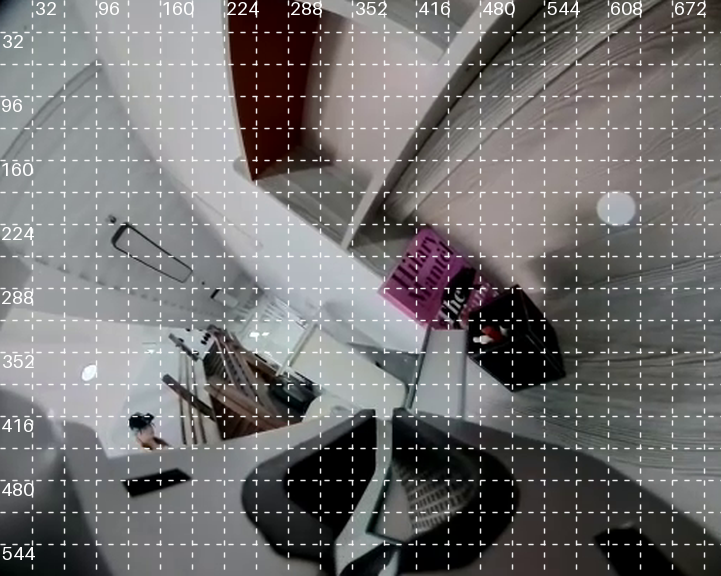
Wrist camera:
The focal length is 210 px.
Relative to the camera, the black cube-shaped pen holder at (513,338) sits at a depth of 197 millimeters.
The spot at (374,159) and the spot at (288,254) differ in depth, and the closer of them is the spot at (374,159).
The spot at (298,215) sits 371 millimeters from the camera.
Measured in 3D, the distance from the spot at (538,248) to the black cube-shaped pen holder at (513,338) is 166 millimeters.
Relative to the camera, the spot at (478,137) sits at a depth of 200 millimeters.
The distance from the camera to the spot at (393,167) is 188 millimeters.
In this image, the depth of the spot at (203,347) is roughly 4706 millimeters.
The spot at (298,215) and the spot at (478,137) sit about 298 millimeters from each other.
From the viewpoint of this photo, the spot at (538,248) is 260 millimeters away.
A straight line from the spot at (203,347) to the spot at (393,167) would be 6222 millimeters long.
